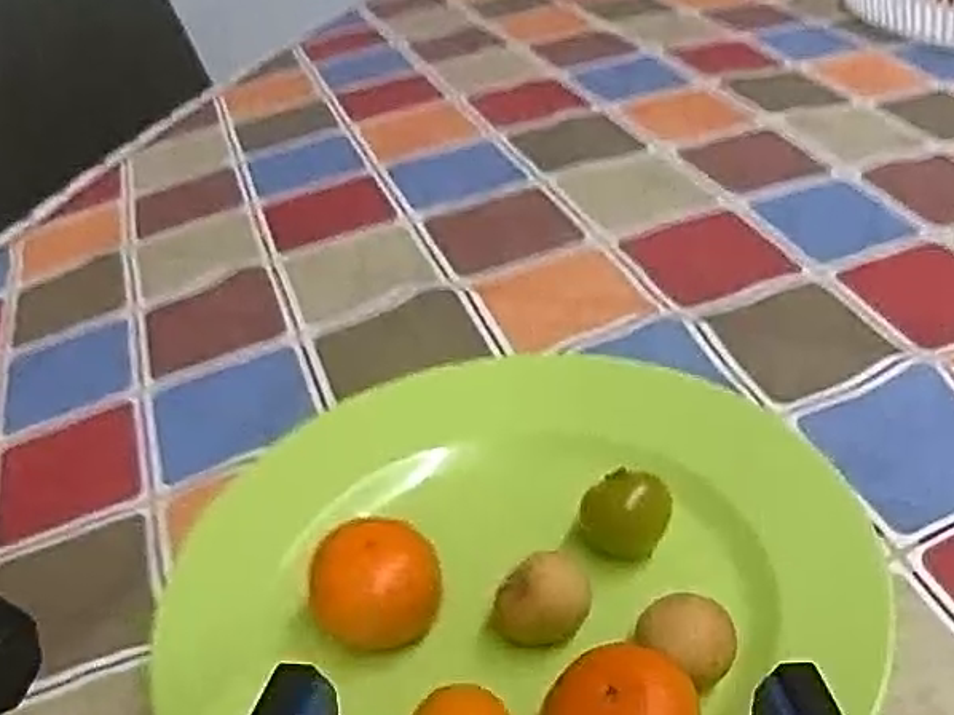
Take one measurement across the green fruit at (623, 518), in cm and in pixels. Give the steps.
True size ≈ 2.9 cm
Edge pixels: (609, 561), (639, 470)
Size in pixels = √((639 − 609)² + (561 − 470)²) = 96 px
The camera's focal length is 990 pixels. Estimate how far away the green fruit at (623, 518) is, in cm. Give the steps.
Distance from the camera = focal length × true size / size in pixels = 990 × 2.9 / 96 = 29.9 cm
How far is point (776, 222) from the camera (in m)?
0.472
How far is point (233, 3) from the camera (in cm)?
134.2
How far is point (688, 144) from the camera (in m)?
0.548
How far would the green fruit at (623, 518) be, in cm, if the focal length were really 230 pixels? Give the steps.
Distance from the camera = focal length × true size / size in pixels = 230 × 2.9 / 96 = 6.9 cm
